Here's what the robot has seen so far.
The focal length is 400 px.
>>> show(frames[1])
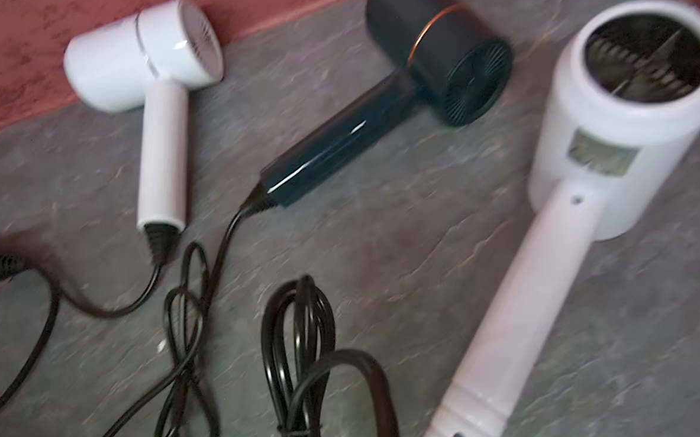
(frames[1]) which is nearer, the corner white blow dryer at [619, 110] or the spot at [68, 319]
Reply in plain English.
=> The corner white blow dryer at [619, 110] is closest.
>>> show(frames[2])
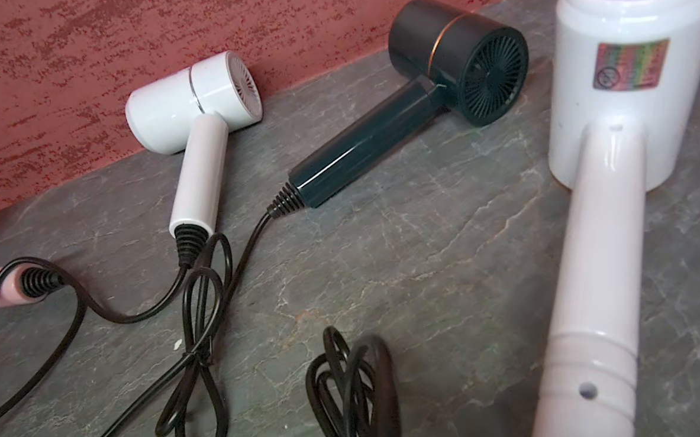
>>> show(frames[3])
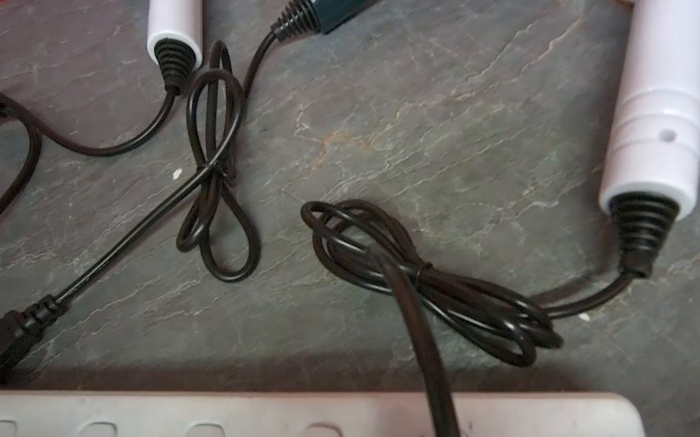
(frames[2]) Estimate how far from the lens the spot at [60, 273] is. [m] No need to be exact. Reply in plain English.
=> Its depth is about 0.36m.
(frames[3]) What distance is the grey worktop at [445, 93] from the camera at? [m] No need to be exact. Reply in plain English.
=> 0.24m or so.
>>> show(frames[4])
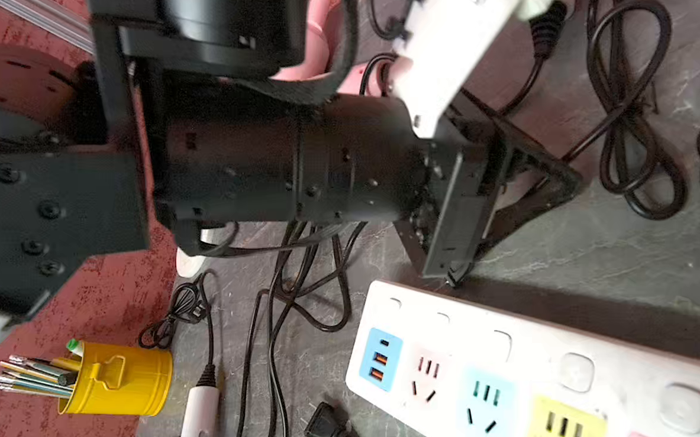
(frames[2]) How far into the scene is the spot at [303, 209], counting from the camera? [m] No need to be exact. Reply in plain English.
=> Its depth is about 0.34m.
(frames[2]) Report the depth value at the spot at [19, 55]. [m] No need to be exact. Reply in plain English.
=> Looks like 0.45m.
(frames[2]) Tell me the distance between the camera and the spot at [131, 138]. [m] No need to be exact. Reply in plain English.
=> The depth is 0.53m.
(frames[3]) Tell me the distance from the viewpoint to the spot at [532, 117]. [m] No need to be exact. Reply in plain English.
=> Approximately 0.22m.
